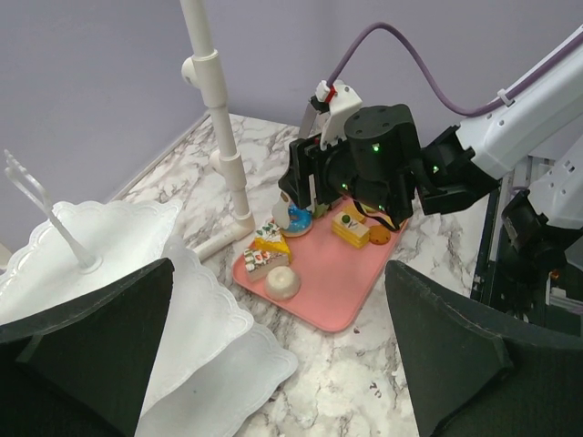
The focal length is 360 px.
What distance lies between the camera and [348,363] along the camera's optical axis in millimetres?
493

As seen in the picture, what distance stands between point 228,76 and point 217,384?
755mm

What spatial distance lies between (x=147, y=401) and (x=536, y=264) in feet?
1.674

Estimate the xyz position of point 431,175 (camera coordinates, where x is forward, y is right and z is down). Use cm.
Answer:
(39.0, 15.0, -5.2)

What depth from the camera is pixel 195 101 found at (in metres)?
0.939

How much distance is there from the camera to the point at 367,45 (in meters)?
0.717

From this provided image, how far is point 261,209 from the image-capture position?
71.0 centimetres

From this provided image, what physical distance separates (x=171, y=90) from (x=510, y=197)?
776mm

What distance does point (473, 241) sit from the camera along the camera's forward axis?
2.008 ft

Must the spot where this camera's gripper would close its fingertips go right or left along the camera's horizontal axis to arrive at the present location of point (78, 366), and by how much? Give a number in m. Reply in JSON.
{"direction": "left", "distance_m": 0.044}

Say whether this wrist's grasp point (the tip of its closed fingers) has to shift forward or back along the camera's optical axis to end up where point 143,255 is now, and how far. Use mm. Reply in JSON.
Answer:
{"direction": "forward", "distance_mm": 170}

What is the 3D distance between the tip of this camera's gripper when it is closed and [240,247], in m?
0.509

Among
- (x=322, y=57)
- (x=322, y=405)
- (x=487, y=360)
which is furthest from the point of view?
(x=322, y=57)

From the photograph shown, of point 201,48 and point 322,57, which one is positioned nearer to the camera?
point 201,48

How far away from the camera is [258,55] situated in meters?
0.847

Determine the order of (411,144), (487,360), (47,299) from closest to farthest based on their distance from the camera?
(487,360) < (47,299) < (411,144)

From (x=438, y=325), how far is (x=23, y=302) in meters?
0.335

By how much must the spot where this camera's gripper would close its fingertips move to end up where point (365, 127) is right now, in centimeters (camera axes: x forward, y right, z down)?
(21.9, 8.0, -11.8)

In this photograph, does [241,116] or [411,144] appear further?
[241,116]

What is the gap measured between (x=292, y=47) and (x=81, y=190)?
1.778ft

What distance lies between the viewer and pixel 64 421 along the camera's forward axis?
79 millimetres

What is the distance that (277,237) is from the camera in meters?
0.607

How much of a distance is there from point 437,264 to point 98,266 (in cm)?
49.3

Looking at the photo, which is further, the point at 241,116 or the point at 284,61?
the point at 241,116

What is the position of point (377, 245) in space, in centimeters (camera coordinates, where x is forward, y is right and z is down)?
(62.0, 14.4, 3.9)

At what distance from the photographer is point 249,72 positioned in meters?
0.890

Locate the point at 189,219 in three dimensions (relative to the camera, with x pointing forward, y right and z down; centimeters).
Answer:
(70.8, -20.9, -0.6)
